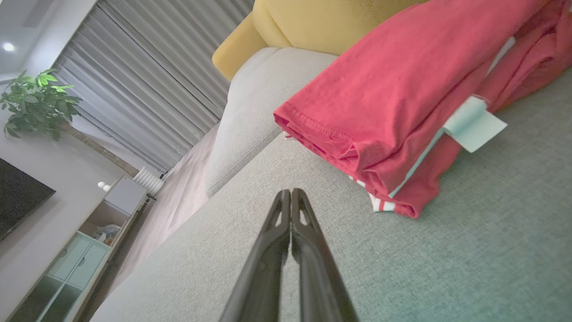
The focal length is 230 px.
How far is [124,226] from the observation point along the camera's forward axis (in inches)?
94.21

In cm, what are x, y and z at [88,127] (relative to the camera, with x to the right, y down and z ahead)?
(-288.4, -48.4, 334.9)

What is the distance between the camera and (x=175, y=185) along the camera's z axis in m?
2.716

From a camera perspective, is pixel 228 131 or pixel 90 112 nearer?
pixel 228 131

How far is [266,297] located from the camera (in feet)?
0.189

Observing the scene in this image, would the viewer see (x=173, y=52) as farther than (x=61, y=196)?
Yes

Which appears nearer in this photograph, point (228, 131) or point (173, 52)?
point (228, 131)

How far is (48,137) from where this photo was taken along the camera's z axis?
271.7cm

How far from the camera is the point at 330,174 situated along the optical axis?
0.227 m

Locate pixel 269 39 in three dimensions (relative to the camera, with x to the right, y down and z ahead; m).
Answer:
(-0.132, -1.000, 1.972)

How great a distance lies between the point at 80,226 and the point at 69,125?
1511 mm

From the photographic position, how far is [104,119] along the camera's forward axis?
11.279 feet

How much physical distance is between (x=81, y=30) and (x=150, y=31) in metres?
0.863

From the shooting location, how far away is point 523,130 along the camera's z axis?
0.444 ft

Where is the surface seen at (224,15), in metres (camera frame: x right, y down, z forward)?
(-0.807, -1.908, 3.130)

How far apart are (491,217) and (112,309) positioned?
58.3 centimetres

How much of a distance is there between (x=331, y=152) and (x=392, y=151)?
0.158 feet

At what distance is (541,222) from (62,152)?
385.8 cm

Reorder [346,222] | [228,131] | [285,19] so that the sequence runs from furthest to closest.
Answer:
1. [285,19]
2. [228,131]
3. [346,222]

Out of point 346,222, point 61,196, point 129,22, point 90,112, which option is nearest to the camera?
point 346,222

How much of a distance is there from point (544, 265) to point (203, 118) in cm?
388.1

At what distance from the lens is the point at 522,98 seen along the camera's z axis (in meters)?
0.147

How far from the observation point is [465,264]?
11.2 cm
